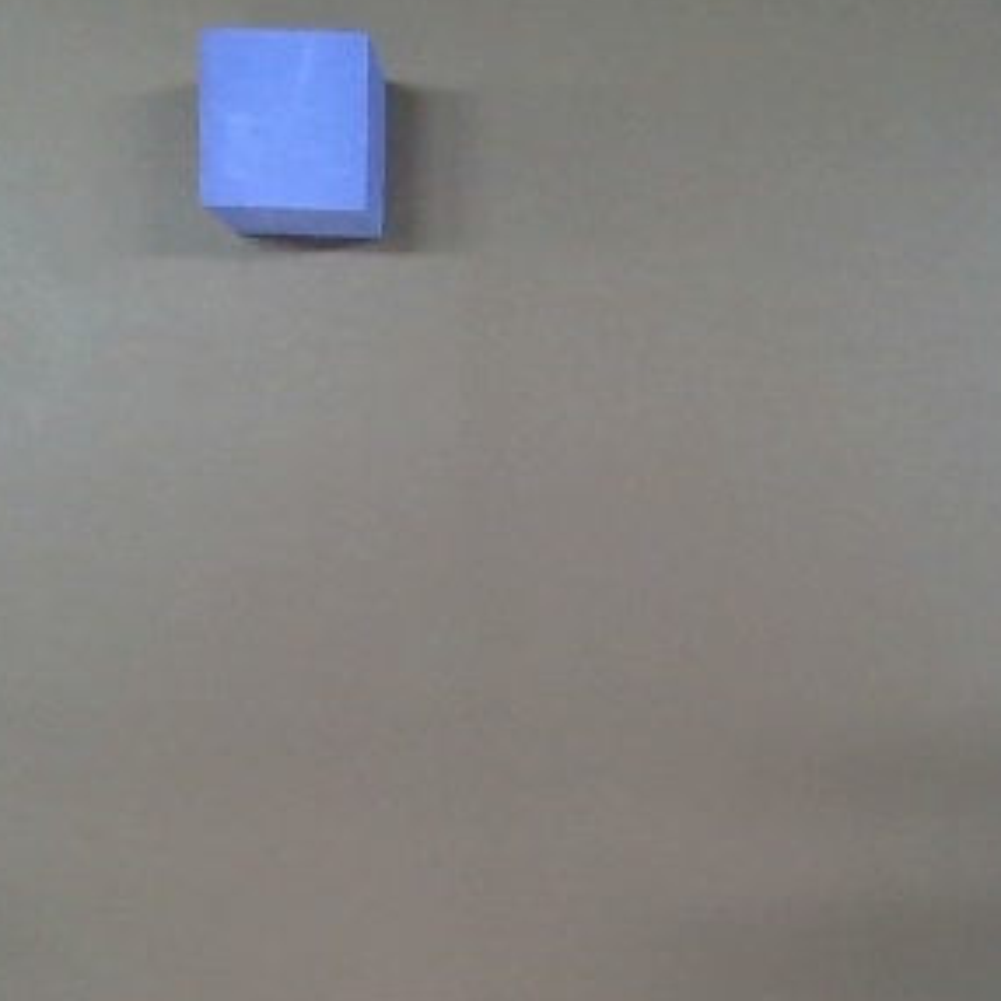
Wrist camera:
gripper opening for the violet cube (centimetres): 6.7
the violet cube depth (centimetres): 47.7
